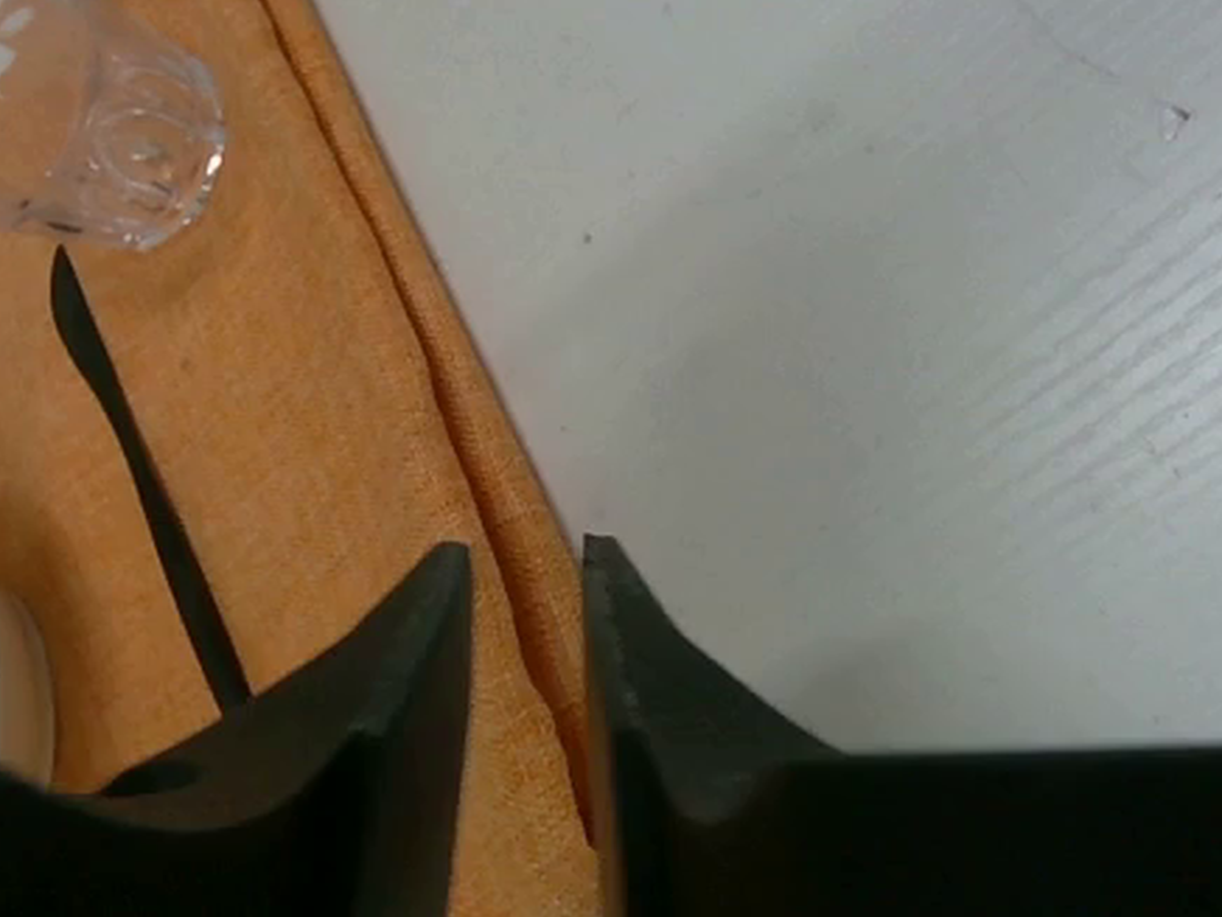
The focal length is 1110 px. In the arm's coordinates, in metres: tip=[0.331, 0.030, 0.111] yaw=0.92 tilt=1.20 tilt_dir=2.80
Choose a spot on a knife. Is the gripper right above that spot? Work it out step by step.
Knife: at (141, 469)
Going straight down, the gripper lands at: (813, 590)
Offset right in the image ~ -0.209 m
Offset up in the image ~ 0.045 m
Image right, in the arm's axes = (cos(yaw), sin(yaw)) = (cos(0.92), sin(0.92)) = (0.606, 0.796)
Image up, in the arm's axes = (-sin(yaw), cos(yaw)) = (-0.796, 0.606)
Move = offset right * image right + offset up * image up = -0.209 * (0.606, 0.796) + 0.045 * (-0.796, 0.606) = (-0.162, -0.139) m
Target = tip + move = (0.331, 0.030) + (-0.162, -0.139) = (0.169, -0.109) m
Length of the move = sqrt((-0.162)**2 + (-0.139)**2) = 0.213 m
Lined up (within 0.02 m)? 0.213 >= 0.02, so no
